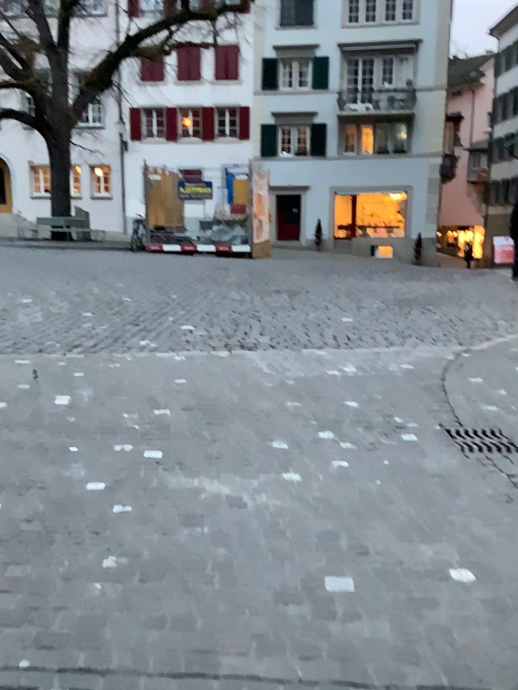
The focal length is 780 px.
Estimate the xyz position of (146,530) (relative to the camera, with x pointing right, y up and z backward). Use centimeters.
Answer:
(-47, -77, -319)

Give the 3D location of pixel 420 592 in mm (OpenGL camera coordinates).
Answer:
(575, -880, -2736)

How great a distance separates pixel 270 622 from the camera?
2.50 meters

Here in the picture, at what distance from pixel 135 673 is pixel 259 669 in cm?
36

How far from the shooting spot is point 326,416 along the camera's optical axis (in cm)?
498

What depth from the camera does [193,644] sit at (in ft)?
7.69

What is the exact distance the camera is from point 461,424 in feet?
16.1

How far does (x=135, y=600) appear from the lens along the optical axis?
8.53ft

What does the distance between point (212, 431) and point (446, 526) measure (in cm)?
168

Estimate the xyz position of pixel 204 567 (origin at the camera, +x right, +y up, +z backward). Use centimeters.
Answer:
(-20, -83, -288)

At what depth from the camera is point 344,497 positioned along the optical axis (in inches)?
145

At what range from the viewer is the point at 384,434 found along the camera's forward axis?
469 centimetres

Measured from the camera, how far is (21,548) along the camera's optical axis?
9.70 feet

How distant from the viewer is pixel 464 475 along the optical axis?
4073 millimetres
